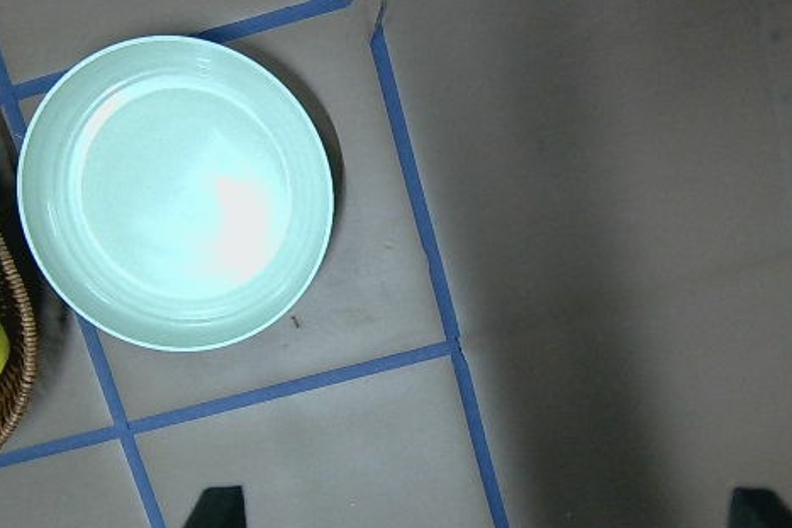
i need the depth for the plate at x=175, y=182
20.0 in
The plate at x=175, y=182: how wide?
7.7 in
